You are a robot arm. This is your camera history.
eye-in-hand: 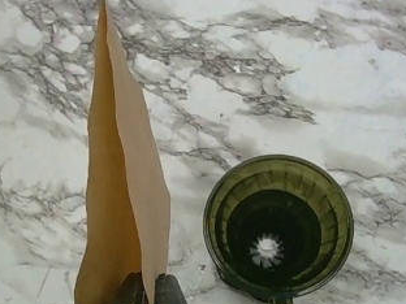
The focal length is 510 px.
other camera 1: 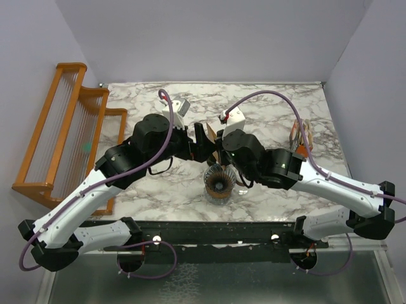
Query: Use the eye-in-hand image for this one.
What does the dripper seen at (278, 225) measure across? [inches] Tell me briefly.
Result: Measured across, the dripper seen at (278, 225) comes to 4 in.
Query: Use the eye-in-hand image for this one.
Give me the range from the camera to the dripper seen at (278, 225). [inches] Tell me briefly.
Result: Measured from the camera, the dripper seen at (278, 225) is 17 in away.
